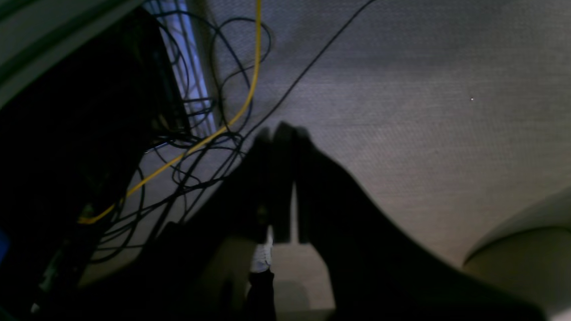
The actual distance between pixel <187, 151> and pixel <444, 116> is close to 71.3 cm.
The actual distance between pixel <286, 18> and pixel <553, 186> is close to 114.8 cm.
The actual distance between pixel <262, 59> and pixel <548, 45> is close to 68.2 cm.
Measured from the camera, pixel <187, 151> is 74.9 cm away.
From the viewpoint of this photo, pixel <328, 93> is 67.7 cm away.
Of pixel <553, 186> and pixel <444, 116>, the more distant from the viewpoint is pixel <553, 186>.
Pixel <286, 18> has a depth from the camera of 55.9 cm.
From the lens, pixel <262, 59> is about 61.0 cm away.
